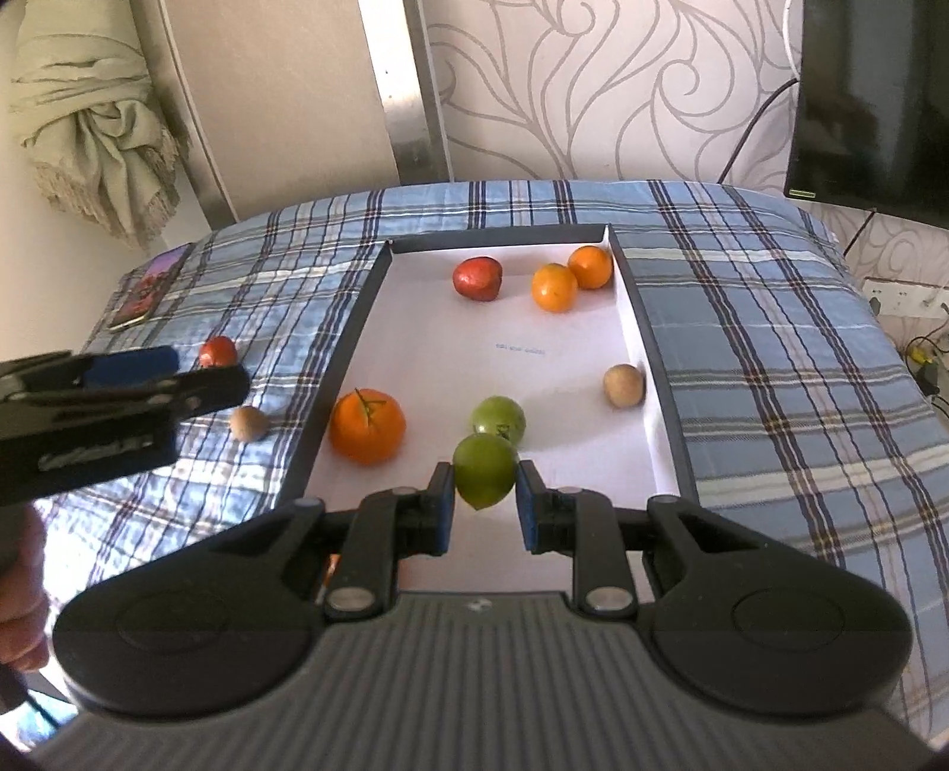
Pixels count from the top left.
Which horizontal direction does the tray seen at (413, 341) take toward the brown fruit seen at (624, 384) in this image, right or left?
right
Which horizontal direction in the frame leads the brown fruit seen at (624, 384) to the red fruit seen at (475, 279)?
left
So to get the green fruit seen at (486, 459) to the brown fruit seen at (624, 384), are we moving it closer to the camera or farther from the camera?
farther
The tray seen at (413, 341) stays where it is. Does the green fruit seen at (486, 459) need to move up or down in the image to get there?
up
